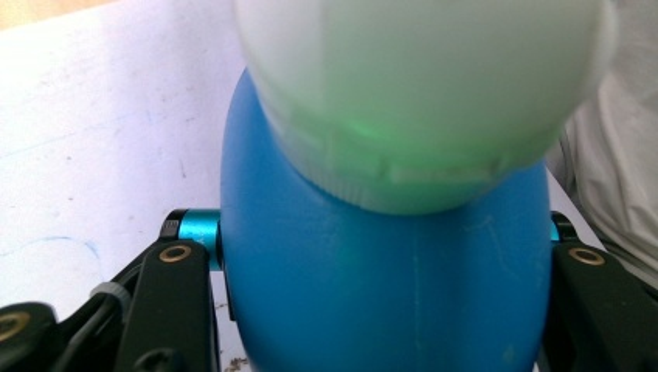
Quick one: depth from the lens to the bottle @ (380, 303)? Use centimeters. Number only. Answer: 6.1
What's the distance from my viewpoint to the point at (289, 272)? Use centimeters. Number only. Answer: 6.6
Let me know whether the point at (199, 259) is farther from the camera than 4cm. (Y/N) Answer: Y
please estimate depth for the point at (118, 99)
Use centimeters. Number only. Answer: 25.3
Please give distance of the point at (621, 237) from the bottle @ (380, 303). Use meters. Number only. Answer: 0.386
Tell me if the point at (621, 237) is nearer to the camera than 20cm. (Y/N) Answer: N
